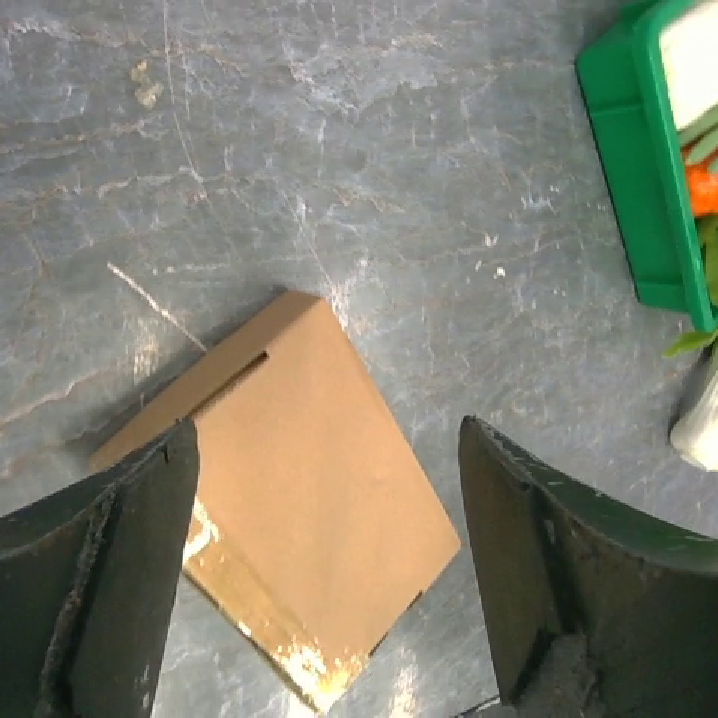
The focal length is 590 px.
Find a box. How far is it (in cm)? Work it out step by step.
Pixel: (320, 530)
Opposite edges: (201, 588), (393, 419)
Span in the image = √((393 - 201)² + (588 - 419)²) = 256 px
Real span ≈ 13.0 cm
Distance = focal length · real span / span in the image = 590 · 13.0 / 256 = 30.0 cm
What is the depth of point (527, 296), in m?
0.42
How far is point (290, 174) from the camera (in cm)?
29.8
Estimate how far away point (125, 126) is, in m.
0.25
